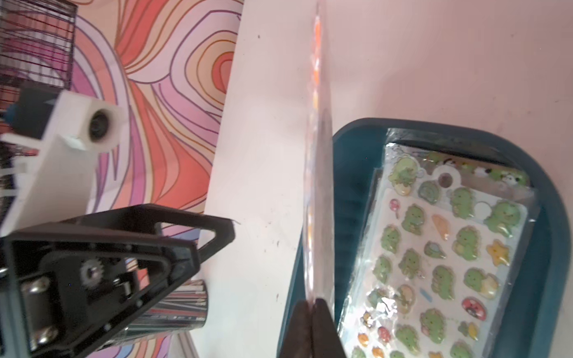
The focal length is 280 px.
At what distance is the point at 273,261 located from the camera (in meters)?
0.401

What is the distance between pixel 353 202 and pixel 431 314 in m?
0.096

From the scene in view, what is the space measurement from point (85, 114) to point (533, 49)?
0.299 m

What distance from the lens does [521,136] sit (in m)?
0.170

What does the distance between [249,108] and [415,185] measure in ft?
1.211

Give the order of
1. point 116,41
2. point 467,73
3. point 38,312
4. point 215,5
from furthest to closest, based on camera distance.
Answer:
point 215,5 → point 116,41 → point 467,73 → point 38,312

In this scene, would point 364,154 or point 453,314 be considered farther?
point 364,154

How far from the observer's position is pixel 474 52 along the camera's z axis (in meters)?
0.198

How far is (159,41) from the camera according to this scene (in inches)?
22.85

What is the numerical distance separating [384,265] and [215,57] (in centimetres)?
58.3

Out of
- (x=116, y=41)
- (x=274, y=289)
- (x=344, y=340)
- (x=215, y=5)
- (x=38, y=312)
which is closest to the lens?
(x=38, y=312)

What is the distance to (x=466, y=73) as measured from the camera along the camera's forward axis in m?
0.202

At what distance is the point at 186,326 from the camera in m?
0.556

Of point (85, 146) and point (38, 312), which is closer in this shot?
point (38, 312)

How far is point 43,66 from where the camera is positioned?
0.472 m

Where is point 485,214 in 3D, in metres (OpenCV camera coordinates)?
(0.128, 0.021, 0.169)

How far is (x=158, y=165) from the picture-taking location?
24.92 inches

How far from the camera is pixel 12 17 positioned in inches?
17.36

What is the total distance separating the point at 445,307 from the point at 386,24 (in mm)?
247

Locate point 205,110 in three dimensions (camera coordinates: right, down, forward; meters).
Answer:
(-0.187, -0.152, 0.654)

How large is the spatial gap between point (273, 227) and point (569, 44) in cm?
35.5

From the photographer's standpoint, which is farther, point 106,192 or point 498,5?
point 106,192

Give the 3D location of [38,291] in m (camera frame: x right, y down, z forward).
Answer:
(-0.122, 0.051, 0.153)
